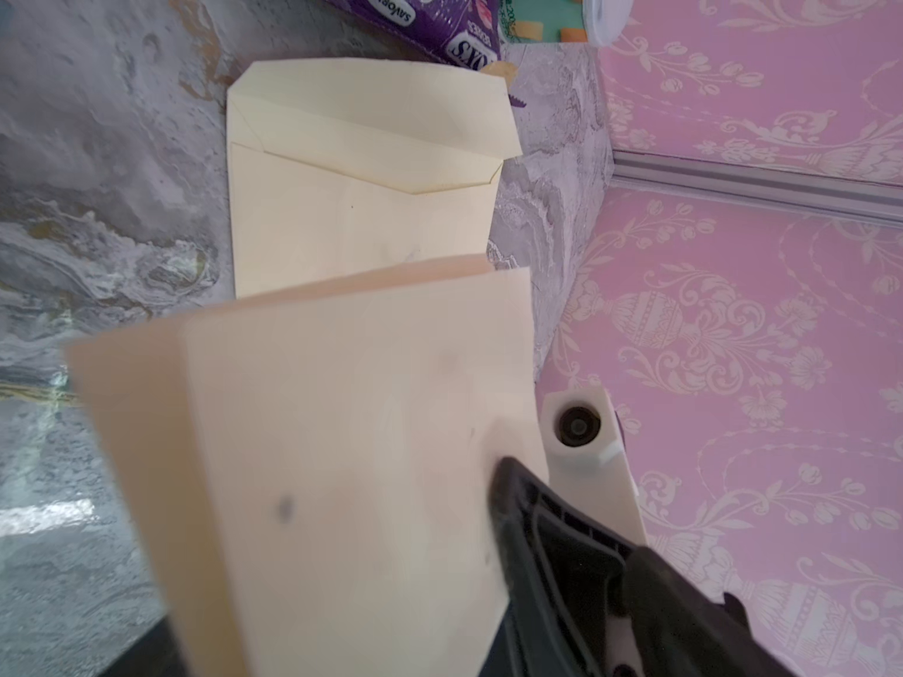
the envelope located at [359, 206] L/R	left
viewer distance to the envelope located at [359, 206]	8.3 inches
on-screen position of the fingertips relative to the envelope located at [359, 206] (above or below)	below
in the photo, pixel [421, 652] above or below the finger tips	below
